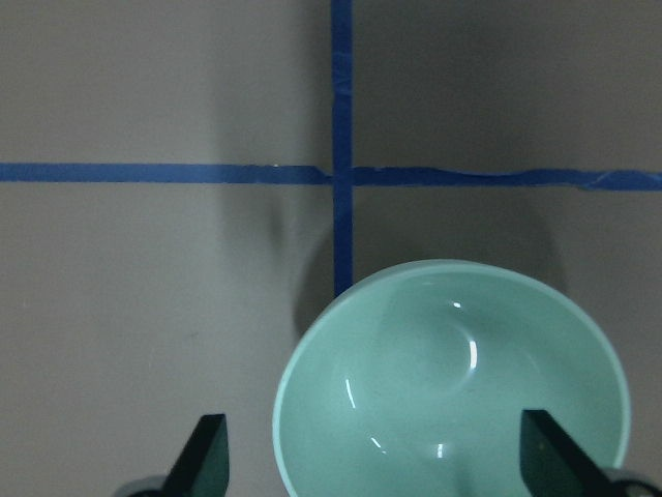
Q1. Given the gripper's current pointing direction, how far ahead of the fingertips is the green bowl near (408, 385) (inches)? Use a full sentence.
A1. The axial distance from the jaws to the green bowl is 3.7in.

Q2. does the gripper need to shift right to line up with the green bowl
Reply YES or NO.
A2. YES.

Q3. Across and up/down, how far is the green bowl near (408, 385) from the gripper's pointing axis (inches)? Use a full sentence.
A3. The sideways and vertical offset from the gripper's axis to the green bowl near (408, 385) is 1.0in to the right and 1.0in down.

